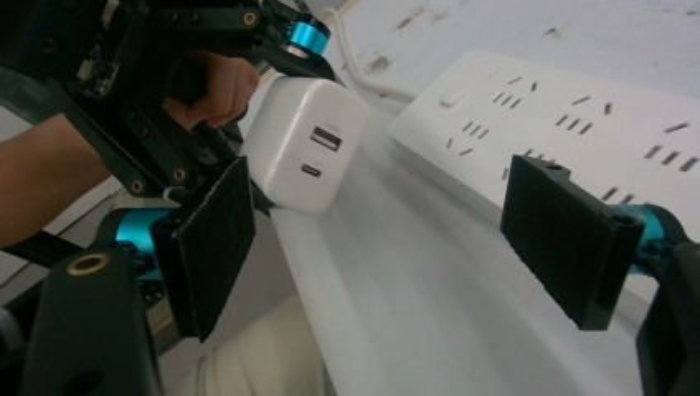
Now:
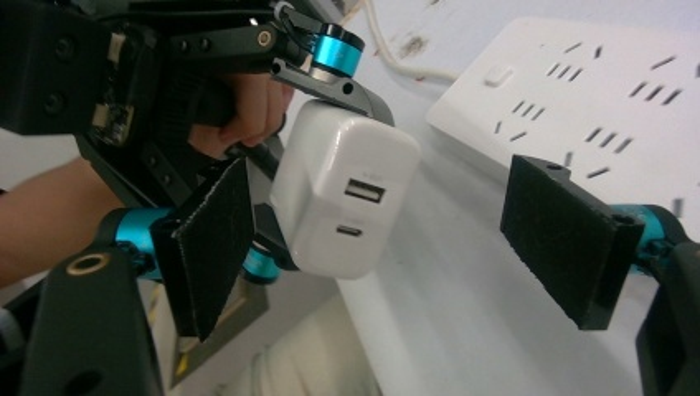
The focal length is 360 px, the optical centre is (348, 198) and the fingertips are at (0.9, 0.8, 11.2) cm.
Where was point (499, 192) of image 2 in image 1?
[449, 201]
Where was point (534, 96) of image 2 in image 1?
[480, 118]
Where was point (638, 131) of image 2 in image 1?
[559, 154]
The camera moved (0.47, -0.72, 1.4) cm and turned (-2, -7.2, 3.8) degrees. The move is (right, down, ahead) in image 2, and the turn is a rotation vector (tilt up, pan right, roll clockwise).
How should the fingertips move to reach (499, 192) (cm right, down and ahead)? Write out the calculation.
In image 1: (449, 201)
Lens distortion: small
Without the rotation = (449, 201) rotated by (2, 7.2, -3.8) degrees = (499, 180)
Parallax in y = 180 - 192 = -12 px
Pixels from centre = 180 - 198 = -18 px
Depth = (focal length * move down - pixels from centre * move ahead) / parallax = (360 * (-0.72) - (-18) * 1.4) / (-12) = (-259.2 - (-25.2)) / (-12) = -234 / (-12) = 19.5 cm
Right of the camera = (x - centre x) * depth / focal length = (499 - 348) * 19.5 / 360 = 8.2 cm
Down from the camera = (y - centre y) * depth / focal length = (192 - 198) * 19.5 / 360 = -0.3 cm
Offset = (right, down, depth) - fingertips = (8.2, -0.3, 19.5) - (0.9, 0.8, 11.2) = (7.3, -1.1, 8.3) cm
Would closing now pinch that exact spot? no
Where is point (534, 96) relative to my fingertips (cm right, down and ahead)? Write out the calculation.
In image 1: (480, 118)
Lens distortion: small
Without the rotation = (480, 118) rotated by (2, 7.2, -3.8) degrees = (529, 89)
Parallax in y = 89 - 96 = -7 px, too small to triangulate
Depth by eye ≈ 17.8 cm
Right of the camera = (x - centre x) * depth / focal length = (534 - 348) * 17.8 / 360 = 9.2 cm
Down from the camera = (y - centre y) * depth / focal length = (96 - 198) * 17.8 / 360 = -5.0 cm
Offset = (right, down, depth) - fingertips = (9.2, -5.0, 17.8) - (0.9, 0.8, 11.2) = (8.3, -5.8, 6.6) cm
Would closing now pinch that exact spot? no
